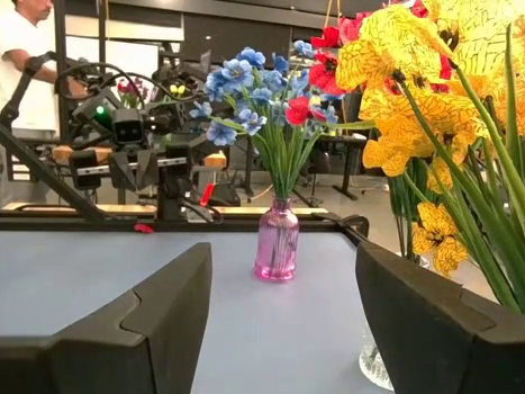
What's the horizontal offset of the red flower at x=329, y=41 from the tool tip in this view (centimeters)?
Roughly 3.9 centimeters right for the red flower at x=329, y=41.
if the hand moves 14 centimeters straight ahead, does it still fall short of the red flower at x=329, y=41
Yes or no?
Yes
